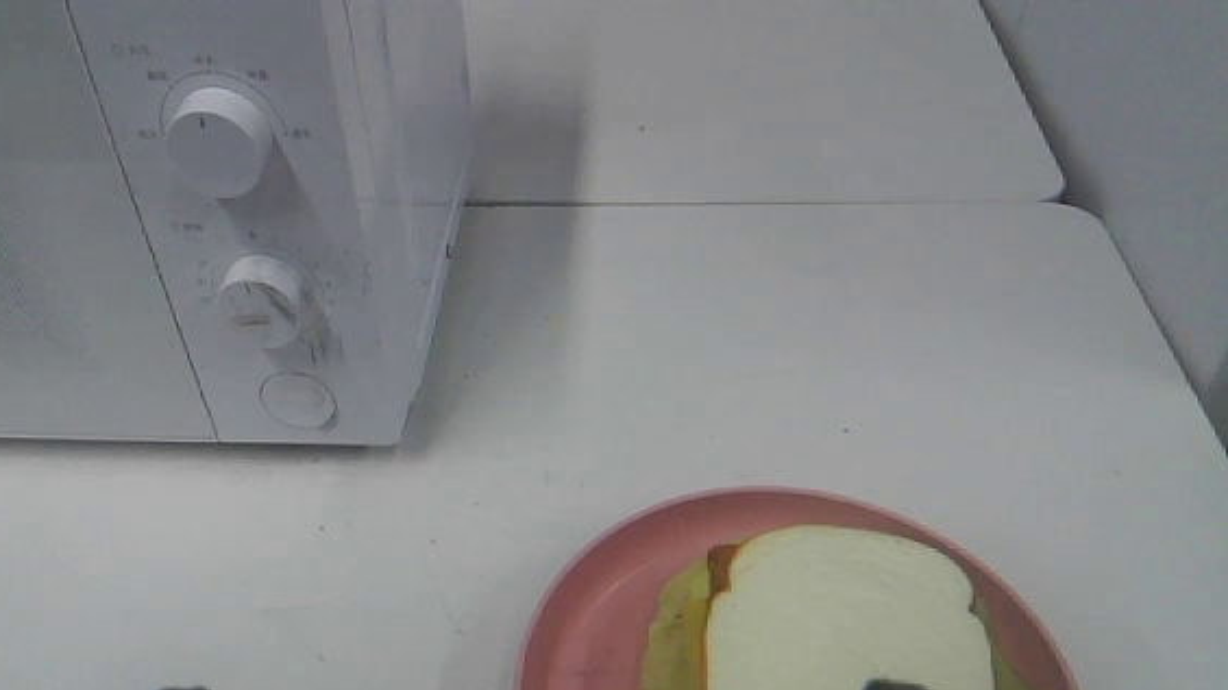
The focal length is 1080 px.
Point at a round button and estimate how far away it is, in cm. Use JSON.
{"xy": [297, 401], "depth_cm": 51.8}
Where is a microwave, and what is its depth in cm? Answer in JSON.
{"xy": [131, 218], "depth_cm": 45.2}
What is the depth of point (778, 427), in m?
0.558
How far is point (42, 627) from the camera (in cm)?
49.0
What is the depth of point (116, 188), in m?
0.442
